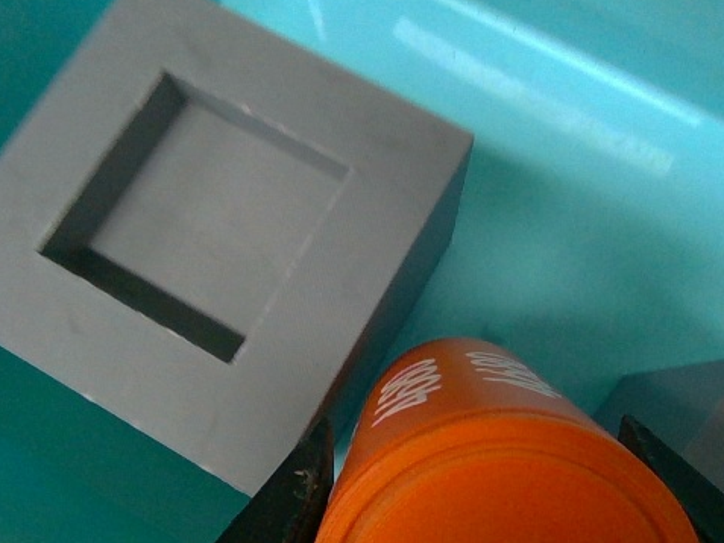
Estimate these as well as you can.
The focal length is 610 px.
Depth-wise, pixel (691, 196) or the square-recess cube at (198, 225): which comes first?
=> square-recess cube at (198, 225)
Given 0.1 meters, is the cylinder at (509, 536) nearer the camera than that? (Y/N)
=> Y.
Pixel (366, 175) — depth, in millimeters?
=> 121
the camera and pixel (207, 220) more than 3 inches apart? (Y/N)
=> Y.
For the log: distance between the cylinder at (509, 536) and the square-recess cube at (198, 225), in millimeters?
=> 94
